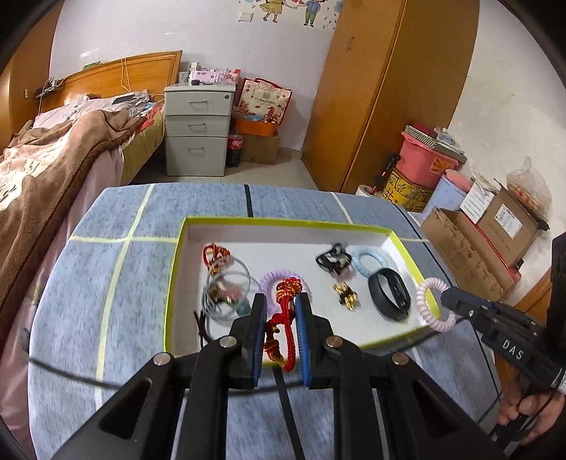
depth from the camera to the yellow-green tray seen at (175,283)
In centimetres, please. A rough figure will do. 17 centimetres, roughly.
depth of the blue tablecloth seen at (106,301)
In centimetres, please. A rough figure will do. 16 centimetres, roughly.
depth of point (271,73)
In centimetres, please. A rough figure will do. 122 centimetres, roughly.
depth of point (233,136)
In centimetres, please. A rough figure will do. 127 centimetres, roughly.
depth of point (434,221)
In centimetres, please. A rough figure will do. 61 centimetres, roughly.
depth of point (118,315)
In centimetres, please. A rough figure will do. 15 centimetres, roughly.
